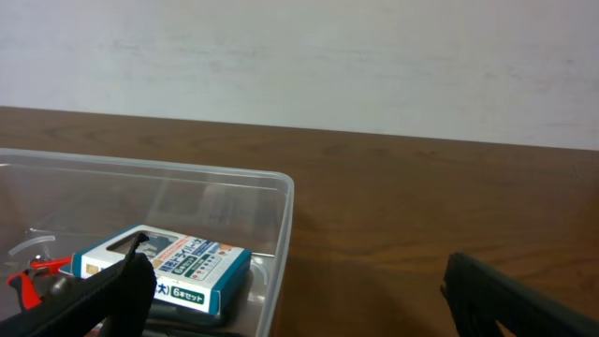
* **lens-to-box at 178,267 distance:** 0.249 metres
